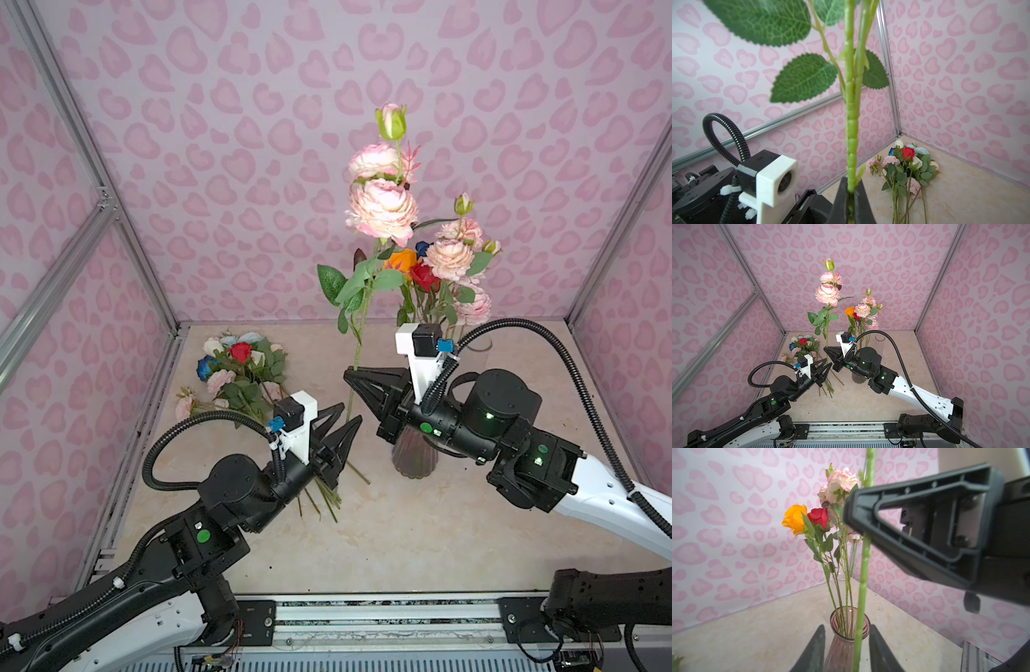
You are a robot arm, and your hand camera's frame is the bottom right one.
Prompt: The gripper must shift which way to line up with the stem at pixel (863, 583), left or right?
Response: From what I can see, right.

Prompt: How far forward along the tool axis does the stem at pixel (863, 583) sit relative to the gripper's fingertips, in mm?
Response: Roughly 5 millimetres.

